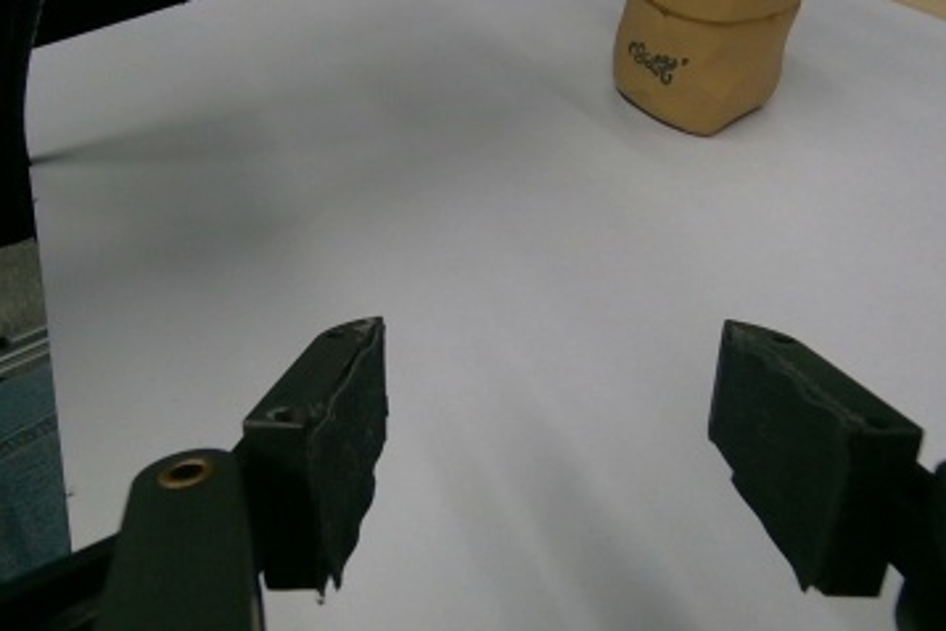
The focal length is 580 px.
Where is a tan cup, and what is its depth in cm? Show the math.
Position in the image: (706, 59)
Edge pixels: (614, 67), (780, 67)
Span in the image = 780 - 614 = 166 px
Actual span ≈ 8.1 cm
Distance = focal length × actual span / span in the image = 580 × 8.1 / 166 = 28.3 cm
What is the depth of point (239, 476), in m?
0.066
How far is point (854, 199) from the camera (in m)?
0.253
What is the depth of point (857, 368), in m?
0.202
